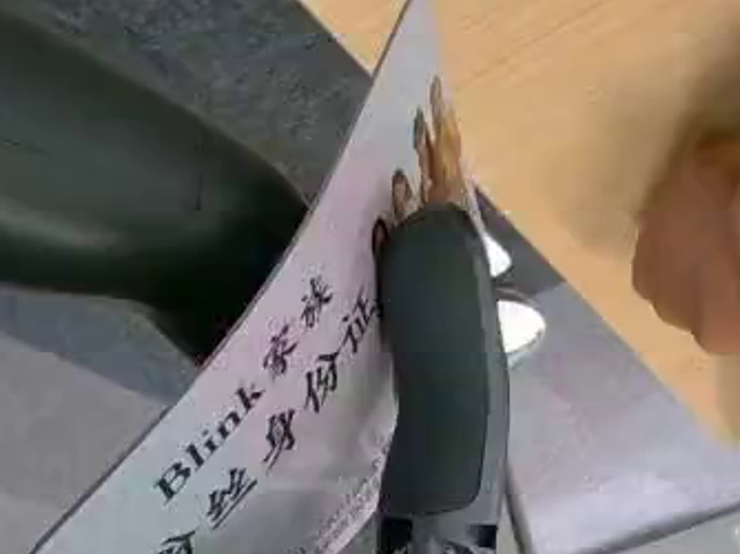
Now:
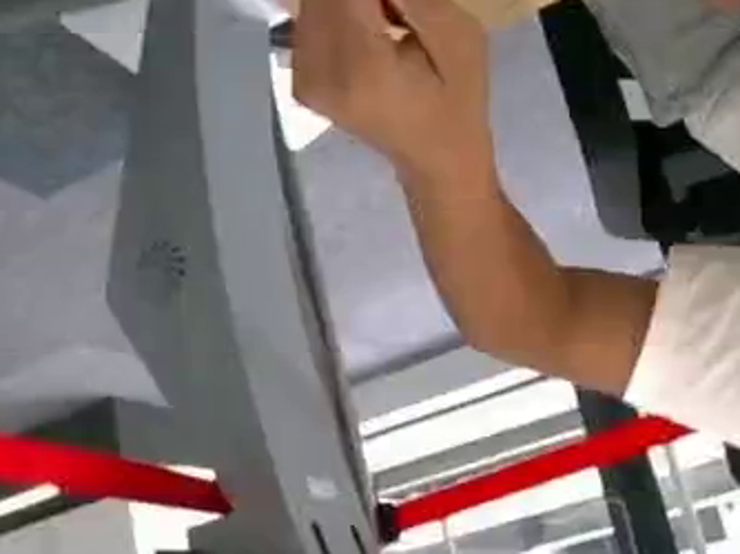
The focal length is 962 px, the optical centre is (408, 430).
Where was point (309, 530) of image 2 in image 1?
out of view
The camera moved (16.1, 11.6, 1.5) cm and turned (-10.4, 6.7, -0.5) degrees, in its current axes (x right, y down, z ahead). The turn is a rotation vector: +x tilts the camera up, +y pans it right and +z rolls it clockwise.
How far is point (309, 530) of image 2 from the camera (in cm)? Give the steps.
Same point in image 1: out of view, so can't triangulate
Depth by eye ≈ 119.9 cm
